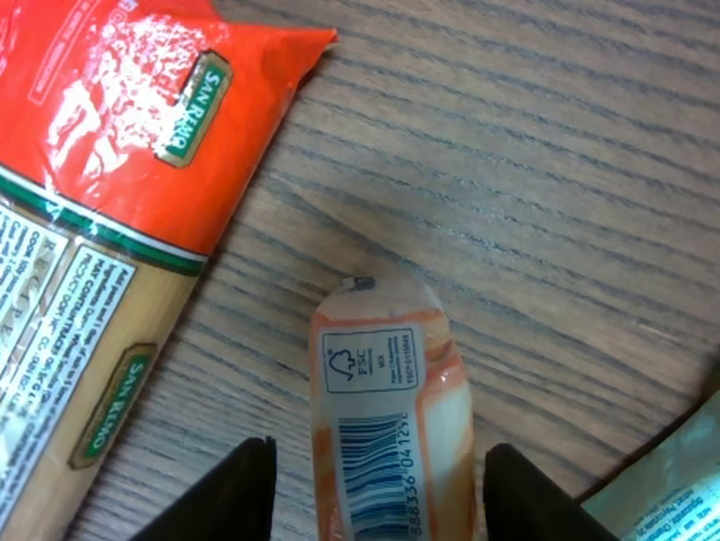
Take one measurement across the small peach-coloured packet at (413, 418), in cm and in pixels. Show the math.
Physical size ≈ 2.9 cm
Edges: (311, 421), (472, 417)
Size in the image = √((472 - 311)² + (421 - 417)²) = 161 px
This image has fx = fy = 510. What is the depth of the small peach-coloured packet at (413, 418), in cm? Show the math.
Depth = focal length × physical size / size in the image = 510 × 2.9 / 161 = 9.2 cm
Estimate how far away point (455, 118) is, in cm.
13.9
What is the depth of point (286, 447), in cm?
14.0
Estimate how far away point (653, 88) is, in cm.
14.0
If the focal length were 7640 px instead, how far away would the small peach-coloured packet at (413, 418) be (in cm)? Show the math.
Depth = focal length × physical size / size in the image = 7640 × 2.9 / 161 = 137.6 cm
